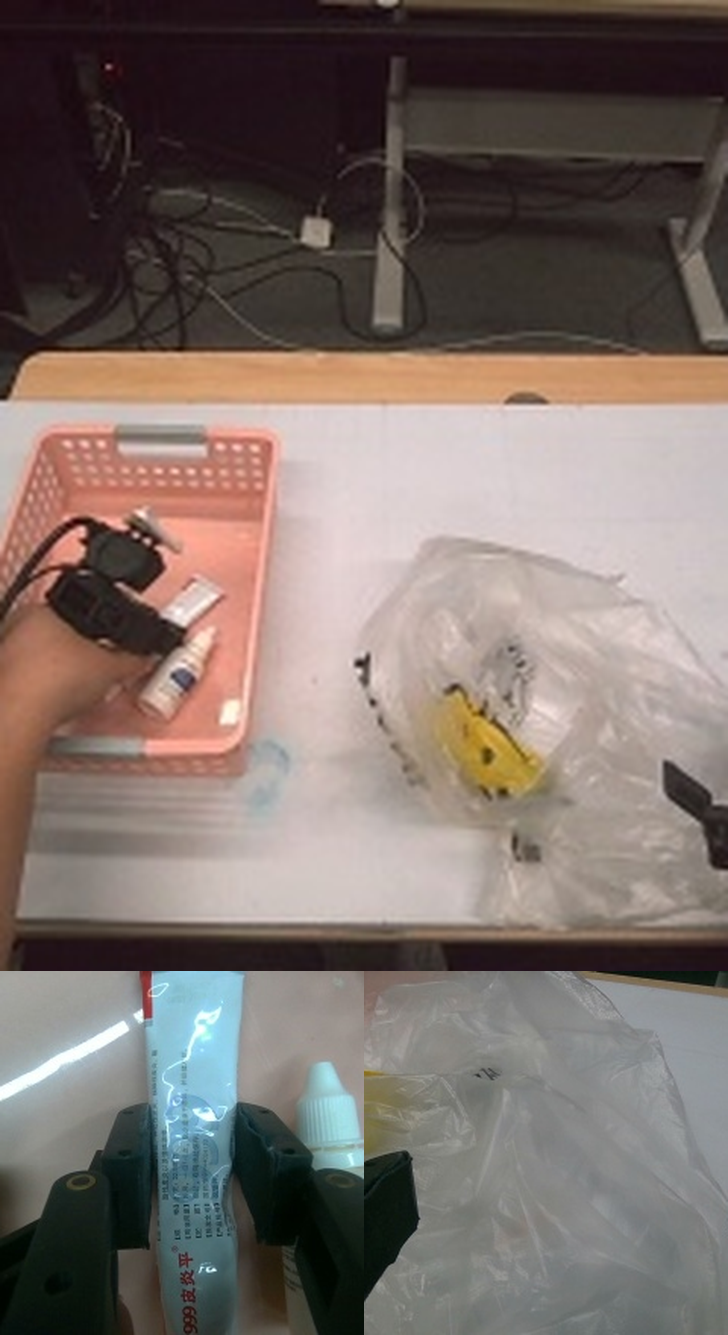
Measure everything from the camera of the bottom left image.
From the lens, the white dropper bottle at x=331, y=1123 is about 8.6 cm away.
Between pixel x=95, y=1064 and pixel x=350, y=1285, the lens is nearest to pixel x=350, y=1285.
Pixel x=190, y=1200 sits 9.3 cm from the camera.
